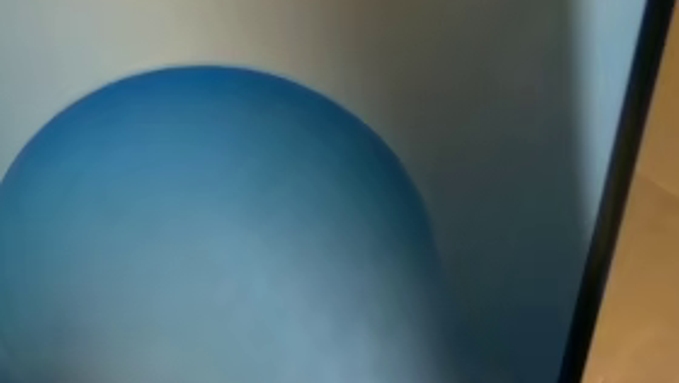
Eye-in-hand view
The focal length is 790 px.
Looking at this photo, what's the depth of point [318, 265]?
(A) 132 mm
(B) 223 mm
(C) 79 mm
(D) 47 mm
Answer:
C
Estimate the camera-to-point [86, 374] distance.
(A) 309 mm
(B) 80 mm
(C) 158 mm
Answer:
B
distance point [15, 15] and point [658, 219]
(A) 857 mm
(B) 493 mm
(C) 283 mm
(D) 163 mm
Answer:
A
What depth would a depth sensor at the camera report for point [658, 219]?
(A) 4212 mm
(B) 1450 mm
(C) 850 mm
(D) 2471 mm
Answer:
C
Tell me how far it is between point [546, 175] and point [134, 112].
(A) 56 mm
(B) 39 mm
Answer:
B
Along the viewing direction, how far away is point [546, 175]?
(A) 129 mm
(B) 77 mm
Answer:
B
